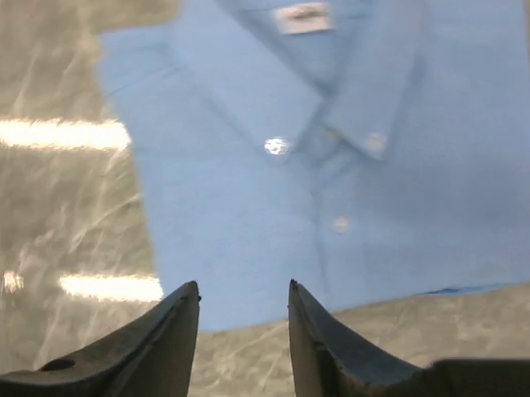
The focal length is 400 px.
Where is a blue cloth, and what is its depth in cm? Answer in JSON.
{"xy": [401, 191], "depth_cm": 26.7}
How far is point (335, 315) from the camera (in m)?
0.323
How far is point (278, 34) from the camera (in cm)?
26.0
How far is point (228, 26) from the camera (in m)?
0.253
